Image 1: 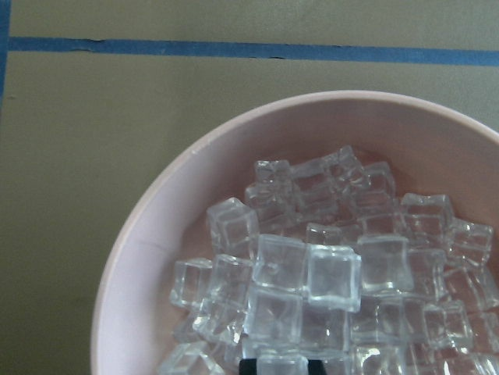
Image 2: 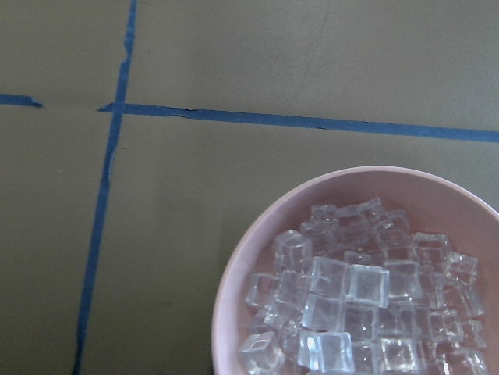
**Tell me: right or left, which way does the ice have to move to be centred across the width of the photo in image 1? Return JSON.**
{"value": "left"}

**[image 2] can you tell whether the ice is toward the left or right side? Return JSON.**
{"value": "right"}

